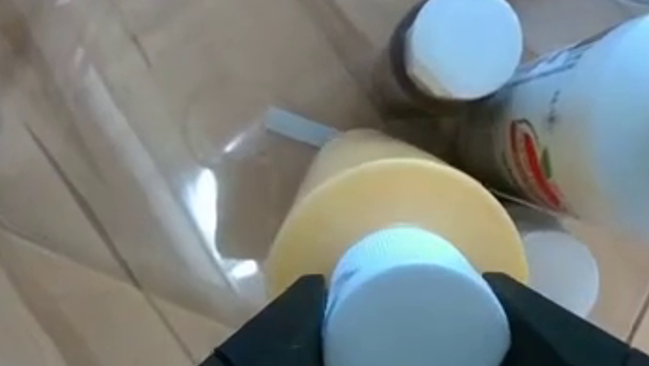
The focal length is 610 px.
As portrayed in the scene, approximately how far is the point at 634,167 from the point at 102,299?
0.215 metres

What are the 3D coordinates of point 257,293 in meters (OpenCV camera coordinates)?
(-0.027, 0.046, 0.254)

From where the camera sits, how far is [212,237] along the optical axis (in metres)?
0.253

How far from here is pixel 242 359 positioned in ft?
0.238

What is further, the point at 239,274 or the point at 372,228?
the point at 239,274

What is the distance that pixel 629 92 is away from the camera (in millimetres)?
107

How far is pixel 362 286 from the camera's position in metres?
0.090

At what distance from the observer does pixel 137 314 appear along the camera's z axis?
25.5 cm

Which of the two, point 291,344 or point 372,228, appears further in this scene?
point 372,228

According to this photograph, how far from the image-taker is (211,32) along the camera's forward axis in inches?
9.71

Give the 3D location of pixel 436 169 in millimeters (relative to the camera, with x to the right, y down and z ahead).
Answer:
(22, -2, 118)

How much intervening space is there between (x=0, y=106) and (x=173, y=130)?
69 mm

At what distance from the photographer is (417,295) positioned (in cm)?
9.0

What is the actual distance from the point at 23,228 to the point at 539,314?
0.227m

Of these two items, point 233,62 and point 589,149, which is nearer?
point 589,149

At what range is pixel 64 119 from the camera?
0.819 feet

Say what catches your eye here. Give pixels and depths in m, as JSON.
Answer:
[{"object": "small dark bottle", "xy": [447, 47], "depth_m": 0.157}, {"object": "yellow bottle", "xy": [381, 235], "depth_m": 0.109}]

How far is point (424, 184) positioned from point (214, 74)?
0.494 feet
